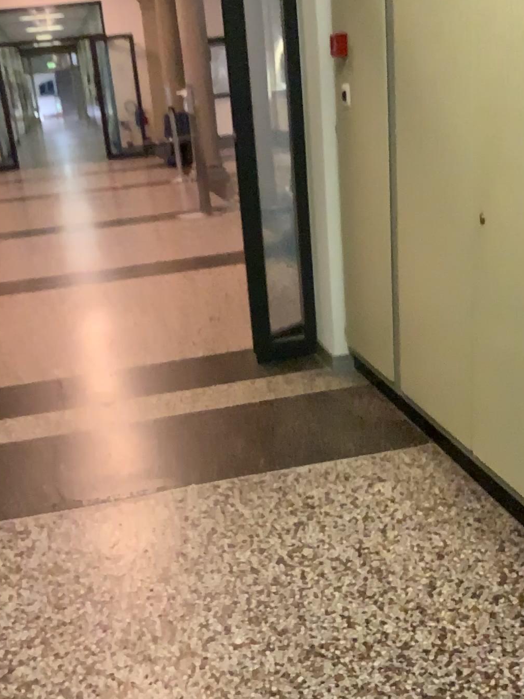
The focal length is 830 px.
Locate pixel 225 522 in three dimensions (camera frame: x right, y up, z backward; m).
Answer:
(-0.12, -0.59, -2.79)

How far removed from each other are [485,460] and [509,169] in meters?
0.97

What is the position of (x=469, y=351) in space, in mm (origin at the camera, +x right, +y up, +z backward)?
(688, -10, -2767)

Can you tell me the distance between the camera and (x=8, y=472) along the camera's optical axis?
10.8 ft

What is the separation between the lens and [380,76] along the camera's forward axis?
124 inches

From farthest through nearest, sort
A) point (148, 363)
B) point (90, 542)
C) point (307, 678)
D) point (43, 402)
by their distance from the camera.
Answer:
point (148, 363), point (43, 402), point (90, 542), point (307, 678)

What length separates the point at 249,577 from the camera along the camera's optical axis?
2.48 meters

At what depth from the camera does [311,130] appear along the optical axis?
3.87 meters

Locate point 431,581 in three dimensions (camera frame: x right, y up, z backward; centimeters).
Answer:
(49, -67, -238)

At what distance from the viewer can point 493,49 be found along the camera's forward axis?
2.32 metres

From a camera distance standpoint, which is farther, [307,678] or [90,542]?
[90,542]

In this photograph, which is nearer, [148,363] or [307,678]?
[307,678]

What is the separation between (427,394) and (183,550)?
1.17 metres

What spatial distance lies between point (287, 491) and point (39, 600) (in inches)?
37.3

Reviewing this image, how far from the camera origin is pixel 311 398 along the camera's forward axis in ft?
12.3

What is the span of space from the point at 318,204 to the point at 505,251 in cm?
169

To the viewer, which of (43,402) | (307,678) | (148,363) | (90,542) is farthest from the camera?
(148,363)

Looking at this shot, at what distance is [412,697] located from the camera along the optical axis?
1951 mm

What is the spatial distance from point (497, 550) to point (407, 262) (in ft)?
3.85

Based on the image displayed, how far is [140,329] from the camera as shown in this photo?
4905 millimetres

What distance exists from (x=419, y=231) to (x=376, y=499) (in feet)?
3.19

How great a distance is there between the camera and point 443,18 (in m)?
2.59
